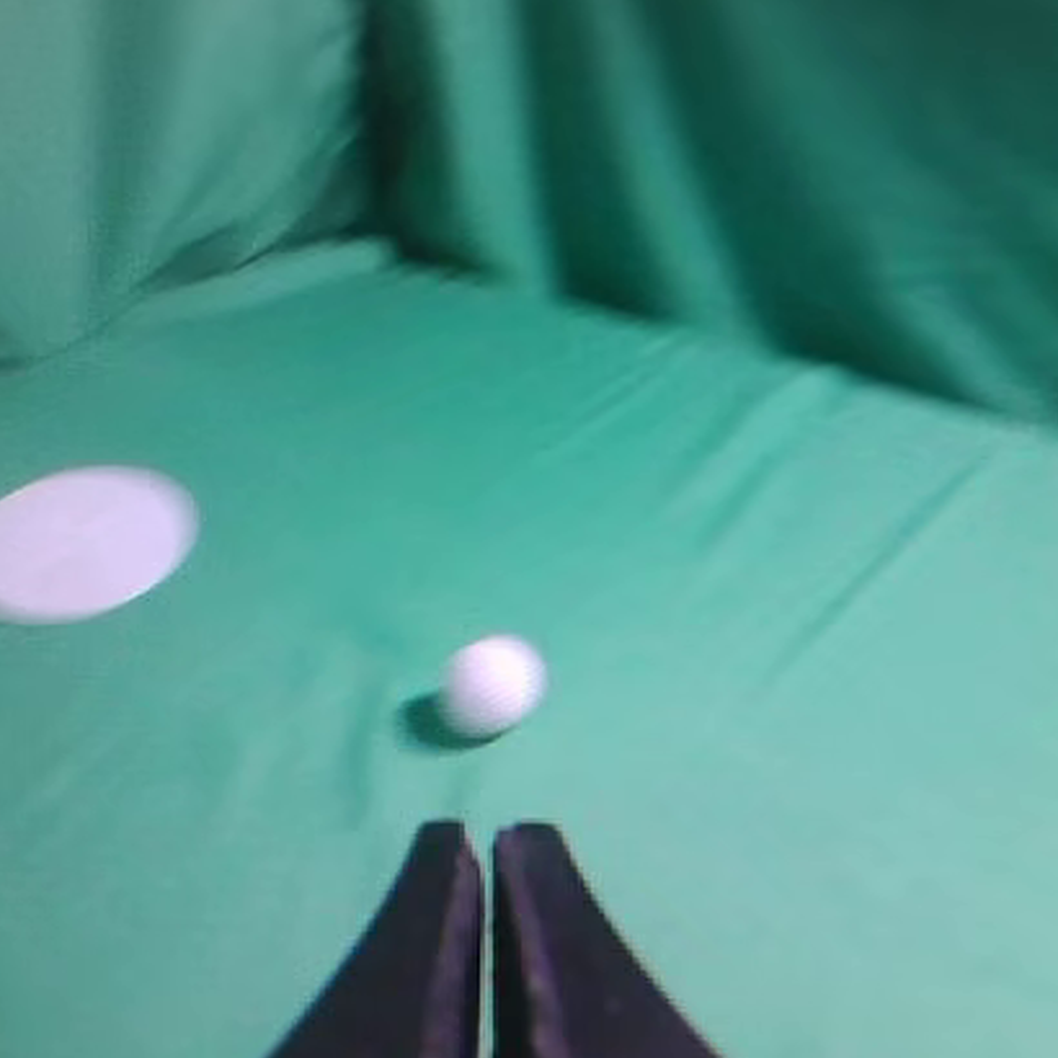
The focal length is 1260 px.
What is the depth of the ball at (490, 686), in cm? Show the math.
True span ≈ 4.0 cm
Endpoints: (458, 654), (523, 719)
Span in the image = √((523 - 458)² + (719 - 654)²) = 92 px
Depth = focal length × true span / span in the image = 1260 × 4.0 / 92 = 54.8 cm
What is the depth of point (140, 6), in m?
0.841
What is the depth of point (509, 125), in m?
0.920
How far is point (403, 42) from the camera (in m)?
0.929
